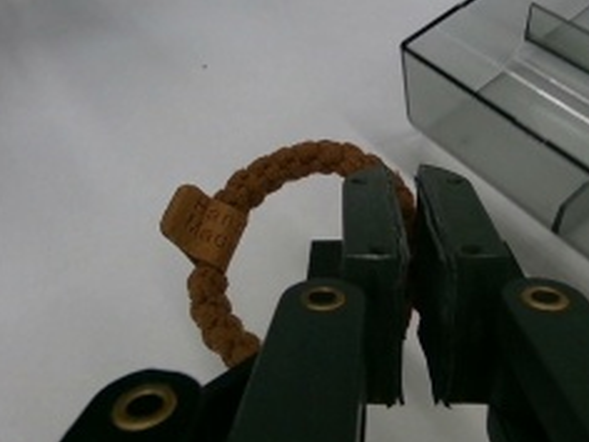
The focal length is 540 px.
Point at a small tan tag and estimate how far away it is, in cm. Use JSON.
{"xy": [203, 225], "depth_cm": 9.6}
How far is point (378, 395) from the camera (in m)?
0.08
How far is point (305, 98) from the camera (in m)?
0.21
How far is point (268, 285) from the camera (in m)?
0.17
